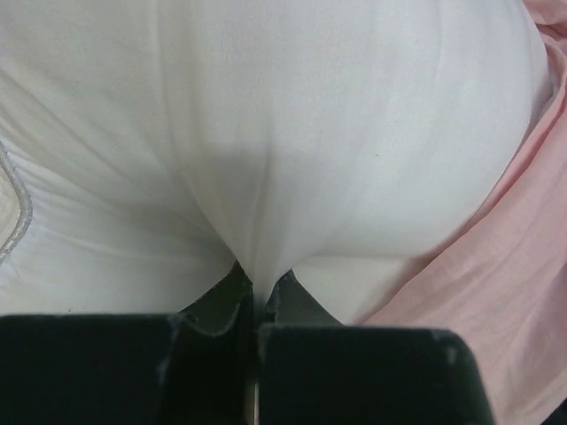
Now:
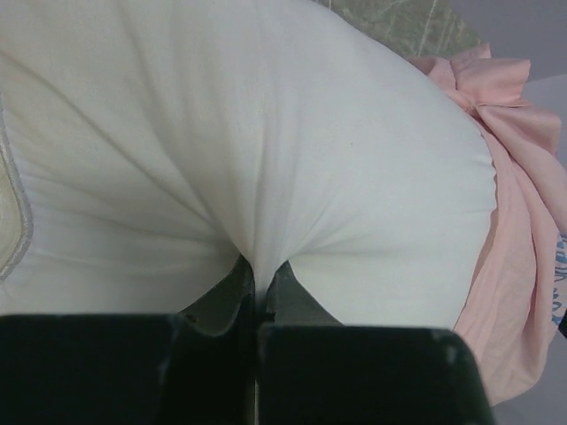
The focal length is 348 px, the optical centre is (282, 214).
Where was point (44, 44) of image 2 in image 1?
out of view
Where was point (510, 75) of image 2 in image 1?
out of view
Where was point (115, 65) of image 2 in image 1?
out of view
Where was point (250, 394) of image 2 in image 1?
on the gripper
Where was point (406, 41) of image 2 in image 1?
out of view
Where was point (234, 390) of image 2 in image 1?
on the gripper
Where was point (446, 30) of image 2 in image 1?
out of view
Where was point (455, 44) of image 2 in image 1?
out of view
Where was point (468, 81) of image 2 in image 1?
out of view
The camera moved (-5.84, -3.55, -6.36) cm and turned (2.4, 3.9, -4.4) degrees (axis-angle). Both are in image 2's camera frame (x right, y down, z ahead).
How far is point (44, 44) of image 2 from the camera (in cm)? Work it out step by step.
In image 1: out of view, so can't triangulate
Depth by eye ≈ 14.3 cm
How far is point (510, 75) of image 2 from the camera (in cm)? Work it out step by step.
In image 1: out of view, so can't triangulate
Depth by eye ≈ 26.4 cm
